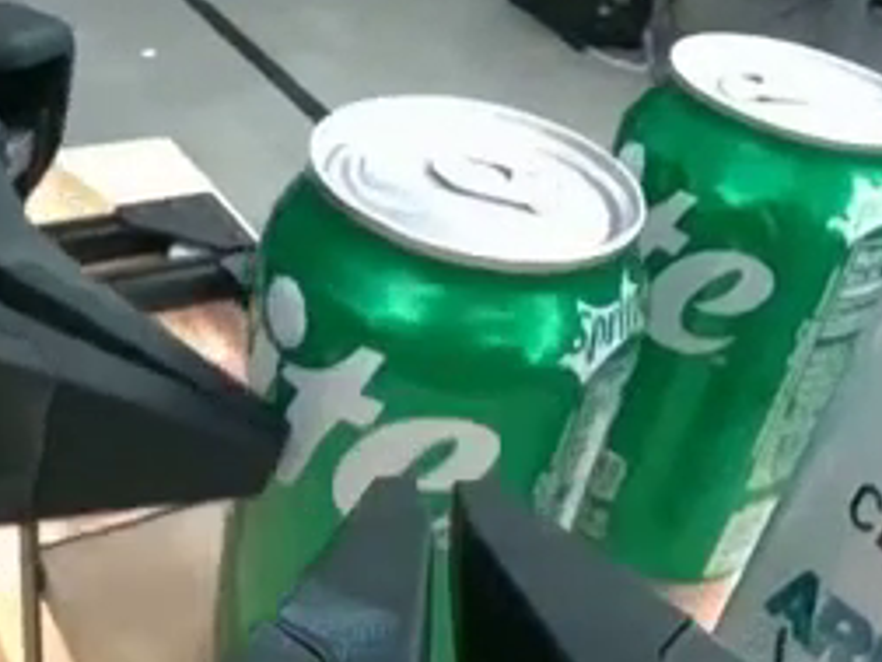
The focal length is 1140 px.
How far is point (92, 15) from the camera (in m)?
3.061
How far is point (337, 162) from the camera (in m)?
0.176
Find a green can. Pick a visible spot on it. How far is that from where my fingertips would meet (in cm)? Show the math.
Where the fingertips would meet: pixel (464, 539), depth ≈ 10.9 cm
Green can: pixel (449, 271), depth ≈ 16.5 cm
Forward = object depth - fingertip depth = 16.5 - 10.9 = 5.6 cm
Right of the fingertips ≈ 0.3 cm
Down from the fingertips ≈ -2.9 cm
Straight-line distance = √(forward² + right² + down²) = √(5.6² + 0.3² + (-2.9)²) = 6.3 cm
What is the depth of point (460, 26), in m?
3.361
